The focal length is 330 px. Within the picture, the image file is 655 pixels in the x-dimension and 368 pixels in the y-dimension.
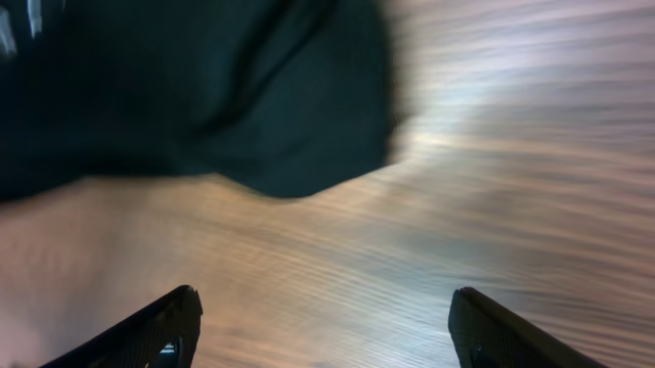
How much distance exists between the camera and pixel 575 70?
145 mm

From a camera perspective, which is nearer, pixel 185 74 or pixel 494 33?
pixel 494 33

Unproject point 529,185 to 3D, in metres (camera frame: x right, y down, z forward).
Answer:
(0.099, 0.001, 0.159)

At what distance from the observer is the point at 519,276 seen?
0.167 metres

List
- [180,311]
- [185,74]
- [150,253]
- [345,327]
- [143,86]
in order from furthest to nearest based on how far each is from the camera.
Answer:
1. [150,253]
2. [143,86]
3. [185,74]
4. [345,327]
5. [180,311]

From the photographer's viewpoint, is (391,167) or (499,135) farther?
(391,167)

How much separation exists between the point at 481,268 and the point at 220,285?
0.629 feet

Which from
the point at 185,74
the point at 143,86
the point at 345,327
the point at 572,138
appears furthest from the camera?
the point at 143,86

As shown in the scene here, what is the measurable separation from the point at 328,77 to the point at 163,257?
0.701ft

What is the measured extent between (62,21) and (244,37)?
207 millimetres

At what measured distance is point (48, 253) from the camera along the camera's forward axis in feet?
1.244

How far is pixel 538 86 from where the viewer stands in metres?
0.151

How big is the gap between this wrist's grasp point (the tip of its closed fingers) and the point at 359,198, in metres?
0.110

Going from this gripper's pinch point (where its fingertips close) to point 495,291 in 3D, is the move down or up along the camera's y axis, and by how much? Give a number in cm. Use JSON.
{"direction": "down", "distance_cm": 2.3}

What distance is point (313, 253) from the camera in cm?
22.0

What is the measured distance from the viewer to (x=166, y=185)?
0.895 ft

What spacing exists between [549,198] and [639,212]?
3.3 centimetres

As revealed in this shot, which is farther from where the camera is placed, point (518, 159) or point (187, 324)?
point (518, 159)

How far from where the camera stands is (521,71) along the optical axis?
15.3 centimetres

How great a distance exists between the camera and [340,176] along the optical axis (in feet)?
0.664

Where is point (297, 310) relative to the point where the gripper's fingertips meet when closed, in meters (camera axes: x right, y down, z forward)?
(-0.019, 0.055, 0.139)

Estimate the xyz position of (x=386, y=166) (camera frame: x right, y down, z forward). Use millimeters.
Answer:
(35, -9, 189)

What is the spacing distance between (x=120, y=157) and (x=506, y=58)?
0.996 feet

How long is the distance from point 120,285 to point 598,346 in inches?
14.73

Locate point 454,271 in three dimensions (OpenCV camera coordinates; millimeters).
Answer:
(71, 49, 181)

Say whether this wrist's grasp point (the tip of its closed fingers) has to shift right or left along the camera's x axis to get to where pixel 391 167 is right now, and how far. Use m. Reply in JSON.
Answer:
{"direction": "right", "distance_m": 0.038}

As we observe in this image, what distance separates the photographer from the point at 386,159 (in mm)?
189
